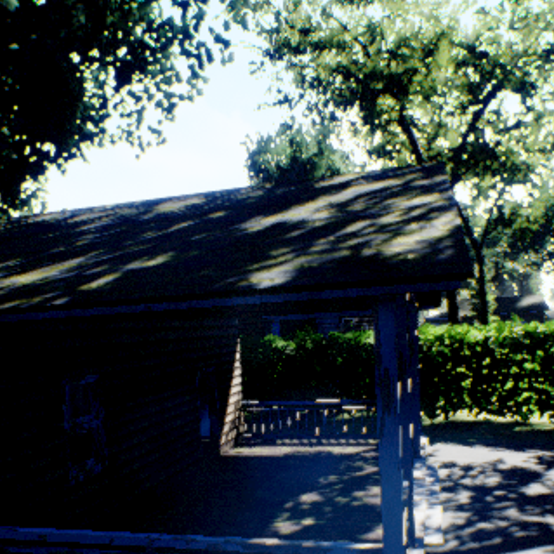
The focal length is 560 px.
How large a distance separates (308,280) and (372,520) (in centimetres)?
554

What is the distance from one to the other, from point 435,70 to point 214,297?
2989 centimetres

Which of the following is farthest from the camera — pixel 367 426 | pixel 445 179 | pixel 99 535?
pixel 367 426

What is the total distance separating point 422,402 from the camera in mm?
16911

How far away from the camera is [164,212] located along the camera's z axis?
30.9 ft

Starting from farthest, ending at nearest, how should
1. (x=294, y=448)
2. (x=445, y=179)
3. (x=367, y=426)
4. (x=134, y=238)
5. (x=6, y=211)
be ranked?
(x=6, y=211) → (x=367, y=426) → (x=294, y=448) → (x=445, y=179) → (x=134, y=238)

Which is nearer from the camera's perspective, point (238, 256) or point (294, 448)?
point (238, 256)

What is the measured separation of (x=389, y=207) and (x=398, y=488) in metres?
3.46

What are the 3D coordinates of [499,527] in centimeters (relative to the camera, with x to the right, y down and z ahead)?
(344, 384, 805)

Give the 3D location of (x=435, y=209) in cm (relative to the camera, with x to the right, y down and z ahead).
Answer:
(175, -71, 640)

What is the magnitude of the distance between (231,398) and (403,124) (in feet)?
67.9

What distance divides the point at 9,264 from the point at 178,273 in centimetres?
303

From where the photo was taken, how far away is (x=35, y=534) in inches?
225

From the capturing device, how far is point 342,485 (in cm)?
1036

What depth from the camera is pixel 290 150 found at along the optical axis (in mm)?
79996

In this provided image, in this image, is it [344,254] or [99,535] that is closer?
[344,254]

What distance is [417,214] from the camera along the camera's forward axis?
6.28 metres

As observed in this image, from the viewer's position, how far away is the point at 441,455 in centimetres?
1270

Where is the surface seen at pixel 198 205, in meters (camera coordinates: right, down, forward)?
(-1.30, -1.12, 9.55)

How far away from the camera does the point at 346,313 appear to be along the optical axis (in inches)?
610

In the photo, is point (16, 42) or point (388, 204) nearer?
point (388, 204)

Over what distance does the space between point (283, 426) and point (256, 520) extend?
9257 mm

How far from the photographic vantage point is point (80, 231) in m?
8.89
